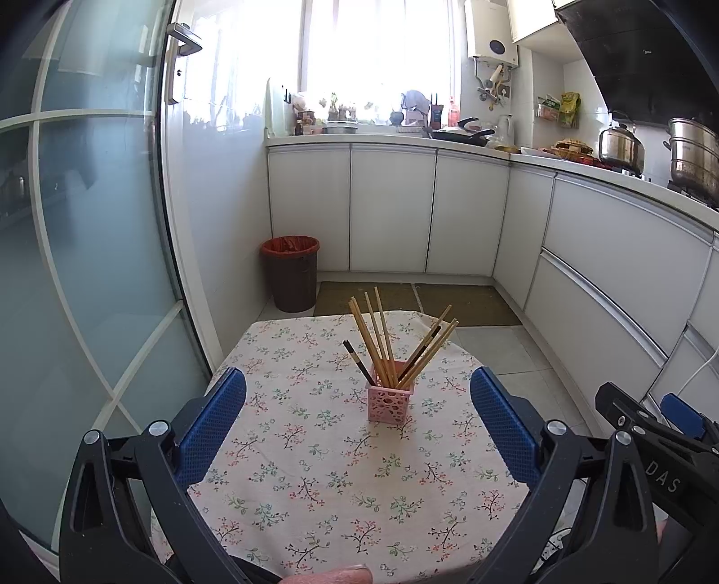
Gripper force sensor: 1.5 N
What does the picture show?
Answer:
A gripper with blue pads reaches toward a pink holder of chopsticks on a floral-covered table in a kitchen with white cabinets.
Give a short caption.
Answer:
Chopsticks in a pink holder, kitchen table
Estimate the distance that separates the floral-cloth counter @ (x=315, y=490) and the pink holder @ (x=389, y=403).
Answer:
0.193 m.
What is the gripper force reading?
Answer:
1.5 N
